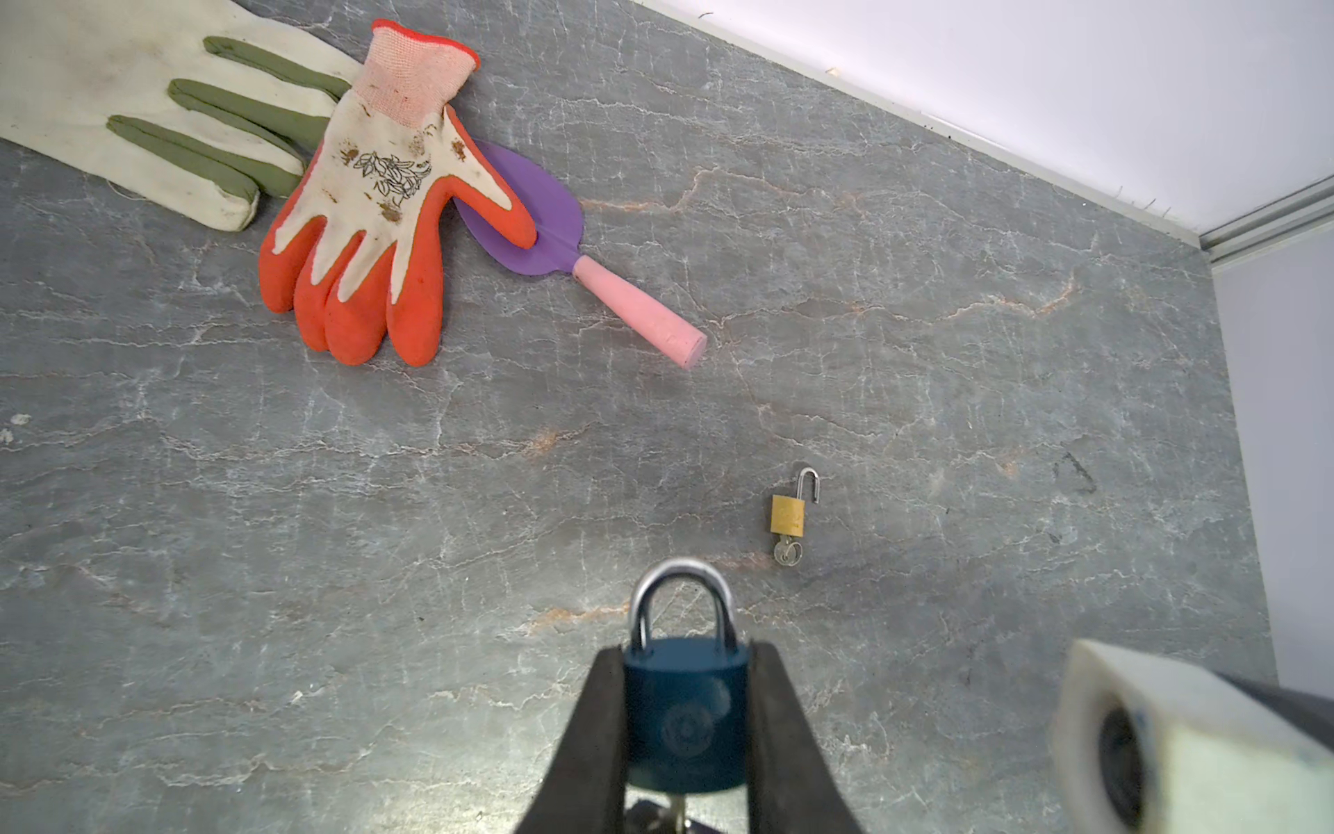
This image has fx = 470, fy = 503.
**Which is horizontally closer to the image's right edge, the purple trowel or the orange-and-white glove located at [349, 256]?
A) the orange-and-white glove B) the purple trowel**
B

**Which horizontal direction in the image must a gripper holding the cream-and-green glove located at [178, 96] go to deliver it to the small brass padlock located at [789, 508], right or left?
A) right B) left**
A

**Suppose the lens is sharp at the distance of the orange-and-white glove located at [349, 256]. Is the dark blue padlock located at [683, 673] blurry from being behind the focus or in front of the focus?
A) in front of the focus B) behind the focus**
A

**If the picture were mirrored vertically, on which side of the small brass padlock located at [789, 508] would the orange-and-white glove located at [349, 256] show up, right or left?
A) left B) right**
A

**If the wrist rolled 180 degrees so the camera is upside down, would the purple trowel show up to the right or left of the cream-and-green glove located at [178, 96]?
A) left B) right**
A

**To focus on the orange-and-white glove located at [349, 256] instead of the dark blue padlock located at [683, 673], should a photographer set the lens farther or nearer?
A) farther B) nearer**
A

